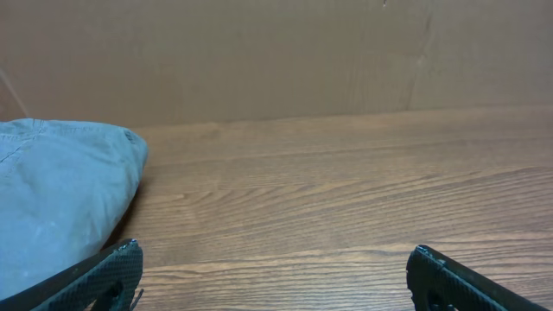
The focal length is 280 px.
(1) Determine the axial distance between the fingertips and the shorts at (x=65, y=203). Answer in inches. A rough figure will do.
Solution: approx. 5 in
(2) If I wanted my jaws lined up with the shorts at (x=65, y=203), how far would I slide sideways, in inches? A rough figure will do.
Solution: left: 8 in
